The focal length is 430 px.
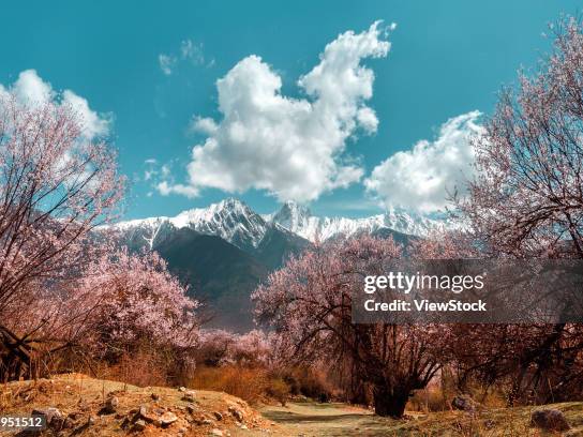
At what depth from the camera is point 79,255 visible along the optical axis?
33.2ft

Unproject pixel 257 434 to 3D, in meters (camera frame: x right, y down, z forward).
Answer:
(-0.52, 3.31, 6.58)

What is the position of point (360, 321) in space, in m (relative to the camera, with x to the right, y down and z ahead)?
(2.85, 4.26, 17.70)

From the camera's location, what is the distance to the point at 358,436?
839 cm

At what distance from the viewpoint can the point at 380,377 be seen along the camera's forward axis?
16709 mm

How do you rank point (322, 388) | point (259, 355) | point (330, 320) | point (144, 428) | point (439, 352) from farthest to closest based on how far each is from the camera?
point (259, 355) → point (322, 388) → point (330, 320) → point (439, 352) → point (144, 428)

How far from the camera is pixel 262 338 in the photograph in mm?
55353

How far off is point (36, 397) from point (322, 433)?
5729 millimetres

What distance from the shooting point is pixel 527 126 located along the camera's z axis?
30.2 feet

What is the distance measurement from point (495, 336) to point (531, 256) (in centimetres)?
202

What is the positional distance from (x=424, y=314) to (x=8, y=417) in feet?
36.1

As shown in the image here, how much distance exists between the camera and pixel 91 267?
10.8 m

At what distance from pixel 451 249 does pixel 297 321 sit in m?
9.09

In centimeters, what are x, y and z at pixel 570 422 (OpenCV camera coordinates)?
(339, 248, 521)

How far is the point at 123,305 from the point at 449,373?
1330 centimetres

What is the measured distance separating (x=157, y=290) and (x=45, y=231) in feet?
47.4

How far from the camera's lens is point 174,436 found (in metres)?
5.75

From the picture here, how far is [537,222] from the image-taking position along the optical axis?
8.80 meters

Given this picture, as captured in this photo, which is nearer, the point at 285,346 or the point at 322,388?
the point at 285,346

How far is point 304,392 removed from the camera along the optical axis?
31.8 meters

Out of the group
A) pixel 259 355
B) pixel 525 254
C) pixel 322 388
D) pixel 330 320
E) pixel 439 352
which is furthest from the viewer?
pixel 259 355

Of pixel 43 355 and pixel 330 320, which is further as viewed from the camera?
pixel 330 320

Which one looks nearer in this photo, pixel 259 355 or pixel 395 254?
pixel 395 254
